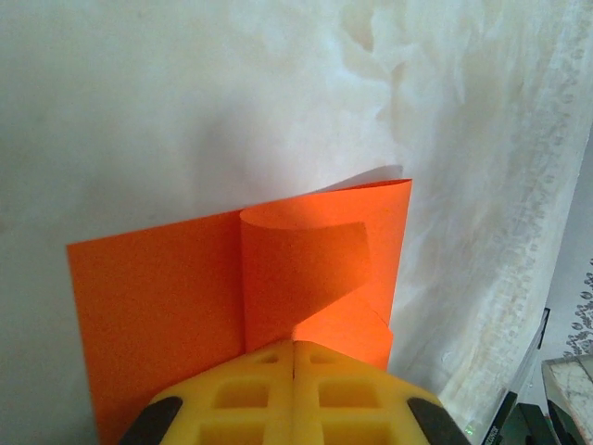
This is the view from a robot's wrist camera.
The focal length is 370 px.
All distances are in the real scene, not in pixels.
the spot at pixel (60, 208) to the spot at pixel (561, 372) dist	5.3 in
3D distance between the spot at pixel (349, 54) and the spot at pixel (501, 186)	6.7 in
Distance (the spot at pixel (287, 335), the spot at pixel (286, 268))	0.7 in
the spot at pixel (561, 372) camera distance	4.3 in
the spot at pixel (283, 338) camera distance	3.5 in
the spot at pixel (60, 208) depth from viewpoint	1.9 in
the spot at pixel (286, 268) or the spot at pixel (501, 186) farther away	The spot at pixel (501, 186)
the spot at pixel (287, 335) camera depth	3.6 in
